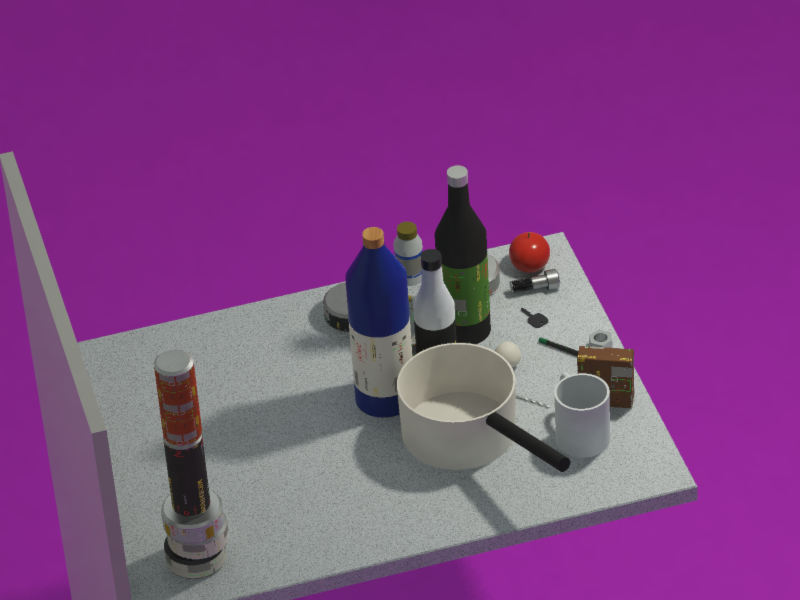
I want to know how far the box at (610,371) is from the camera.
[a] 7.4 feet
[b] 16.1 feet
Answer: b
Depth reading at the bottle at (464,260)?
[a] 16.3 feet
[b] 2.4 feet
[c] 8.6 feet
[d] 4.5 feet
Answer: a
Determine the distance from the bottle at (464,260) to the can at (187,478).
[a] 2.0 feet
[b] 1.0 feet
Answer: a
Can you tell me which is farther away, the spot at (70,284) or the can at (187,478)?
[a] the can at (187,478)
[b] the spot at (70,284)
Answer: b
